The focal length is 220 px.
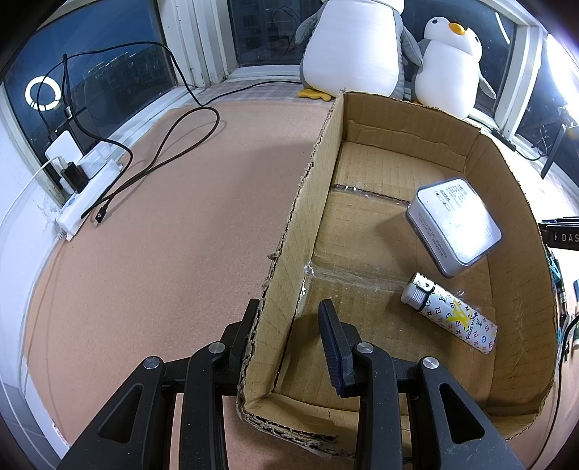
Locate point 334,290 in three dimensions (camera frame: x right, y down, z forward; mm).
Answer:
(28, 28, 137)

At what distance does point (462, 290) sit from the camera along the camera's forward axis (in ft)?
0.417

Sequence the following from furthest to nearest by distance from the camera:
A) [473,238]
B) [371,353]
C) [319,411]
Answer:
[473,238] → [319,411] → [371,353]

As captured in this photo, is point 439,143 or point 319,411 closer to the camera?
point 319,411

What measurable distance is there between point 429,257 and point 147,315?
21.7 cm

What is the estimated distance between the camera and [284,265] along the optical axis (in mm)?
93

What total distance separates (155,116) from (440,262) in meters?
0.500

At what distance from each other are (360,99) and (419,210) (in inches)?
5.16

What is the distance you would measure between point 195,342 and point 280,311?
0.074 m

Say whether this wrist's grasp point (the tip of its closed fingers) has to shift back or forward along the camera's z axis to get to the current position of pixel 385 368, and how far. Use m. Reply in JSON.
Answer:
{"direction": "back", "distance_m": 0.067}

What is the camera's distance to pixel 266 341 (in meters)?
0.083

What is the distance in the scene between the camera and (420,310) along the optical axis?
11.7cm

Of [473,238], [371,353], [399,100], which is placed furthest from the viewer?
[399,100]

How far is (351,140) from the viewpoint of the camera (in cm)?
22.0

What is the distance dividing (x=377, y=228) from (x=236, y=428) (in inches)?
6.72

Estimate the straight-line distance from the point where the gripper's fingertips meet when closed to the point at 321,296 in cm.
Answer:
2.0

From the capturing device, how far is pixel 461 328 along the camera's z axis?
101 mm

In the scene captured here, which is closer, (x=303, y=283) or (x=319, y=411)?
(x=319, y=411)

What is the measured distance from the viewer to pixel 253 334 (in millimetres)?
71

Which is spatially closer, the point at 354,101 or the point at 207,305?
the point at 207,305

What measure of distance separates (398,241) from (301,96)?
11.78 inches

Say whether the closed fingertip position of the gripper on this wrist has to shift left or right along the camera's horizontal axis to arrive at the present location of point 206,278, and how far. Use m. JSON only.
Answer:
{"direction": "left", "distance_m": 0.060}

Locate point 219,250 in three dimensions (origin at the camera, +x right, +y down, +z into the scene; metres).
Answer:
(-0.054, 0.003, 0.164)

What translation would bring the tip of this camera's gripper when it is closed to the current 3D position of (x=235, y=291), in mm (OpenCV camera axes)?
(-37, -4, 15)

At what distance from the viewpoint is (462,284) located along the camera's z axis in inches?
5.11

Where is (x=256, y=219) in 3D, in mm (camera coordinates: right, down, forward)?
(-27, -21, 176)

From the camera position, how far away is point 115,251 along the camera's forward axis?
6.64 inches
